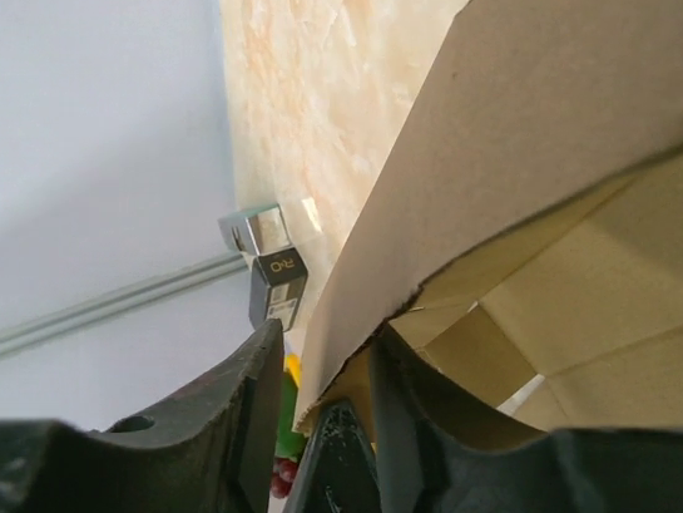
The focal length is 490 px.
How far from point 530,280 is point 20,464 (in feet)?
0.70

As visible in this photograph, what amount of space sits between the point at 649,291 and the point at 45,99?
56.5 cm

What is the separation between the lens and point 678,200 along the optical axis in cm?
15.0

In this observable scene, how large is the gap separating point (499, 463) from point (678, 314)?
15.8cm

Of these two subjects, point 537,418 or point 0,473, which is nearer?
point 0,473

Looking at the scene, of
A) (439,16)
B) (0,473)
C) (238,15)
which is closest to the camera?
(0,473)

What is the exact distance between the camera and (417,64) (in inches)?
9.91

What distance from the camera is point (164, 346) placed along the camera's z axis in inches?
31.04

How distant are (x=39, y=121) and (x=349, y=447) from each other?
50.9 cm

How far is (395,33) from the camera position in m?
0.26

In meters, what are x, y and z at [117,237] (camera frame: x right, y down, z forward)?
(-0.325, -0.027, 0.707)

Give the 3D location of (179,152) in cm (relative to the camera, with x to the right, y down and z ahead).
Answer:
(-21.3, -13.7, 64.5)

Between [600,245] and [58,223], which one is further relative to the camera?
[58,223]

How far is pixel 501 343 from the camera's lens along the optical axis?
24.3 cm

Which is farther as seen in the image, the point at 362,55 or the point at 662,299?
the point at 362,55

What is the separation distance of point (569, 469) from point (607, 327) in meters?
0.18

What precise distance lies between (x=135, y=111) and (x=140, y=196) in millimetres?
137

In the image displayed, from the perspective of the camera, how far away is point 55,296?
2.427 feet

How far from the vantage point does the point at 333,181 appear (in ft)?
1.29

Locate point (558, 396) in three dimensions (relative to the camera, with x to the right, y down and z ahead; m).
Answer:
(0.103, 0.067, 0.232)

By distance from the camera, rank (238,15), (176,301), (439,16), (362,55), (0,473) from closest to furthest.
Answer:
(0,473)
(439,16)
(362,55)
(238,15)
(176,301)

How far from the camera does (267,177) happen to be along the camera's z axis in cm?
55.8

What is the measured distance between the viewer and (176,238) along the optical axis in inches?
30.29
